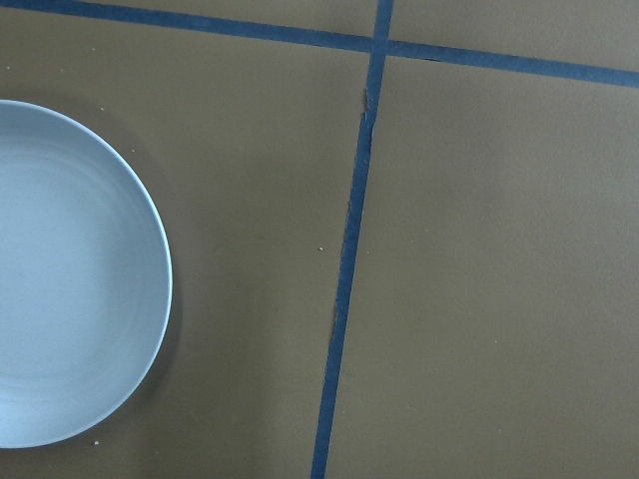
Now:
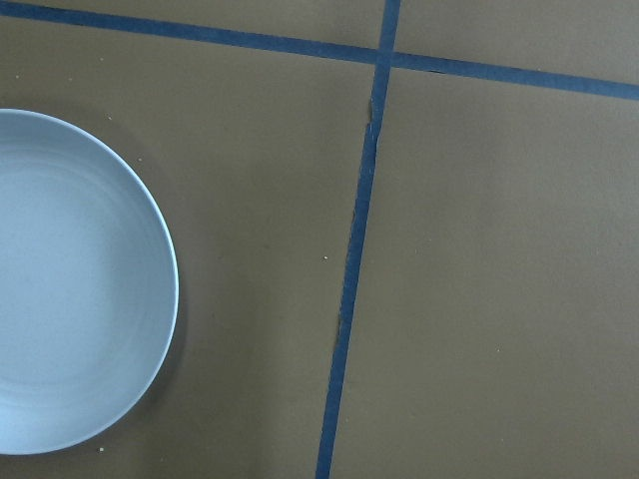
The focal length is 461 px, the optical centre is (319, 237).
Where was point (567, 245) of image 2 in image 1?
[565, 235]
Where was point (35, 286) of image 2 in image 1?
[28, 279]
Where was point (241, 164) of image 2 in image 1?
[234, 154]
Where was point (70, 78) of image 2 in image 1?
[62, 68]
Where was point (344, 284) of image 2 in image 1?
[340, 276]
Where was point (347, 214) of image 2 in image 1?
[343, 204]
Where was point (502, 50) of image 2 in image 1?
[499, 37]
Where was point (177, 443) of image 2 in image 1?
[172, 436]
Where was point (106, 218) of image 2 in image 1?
[99, 209]
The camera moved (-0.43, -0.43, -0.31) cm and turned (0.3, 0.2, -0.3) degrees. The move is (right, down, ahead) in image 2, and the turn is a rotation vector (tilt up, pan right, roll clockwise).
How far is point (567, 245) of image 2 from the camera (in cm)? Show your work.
In image 1: (565, 235)
Lens distortion: small
Corrected for the turn = (565, 235) rotated by (-0.3, -0.2, 0.3) degrees = (563, 239)
Shift in y = 239 - 245 = -6 px, too small to triangulate
Estimated depth: about 31.8 cm
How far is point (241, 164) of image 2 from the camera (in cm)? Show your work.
In image 1: (234, 154)
Lens distortion: small
Corrected for the turn = (234, 154) rotated by (-0.3, -0.2, 0.3) degrees = (233, 156)
Shift in x = 233 - 241 = -8 px, too small to triangulate
Estimated depth: about 31.6 cm
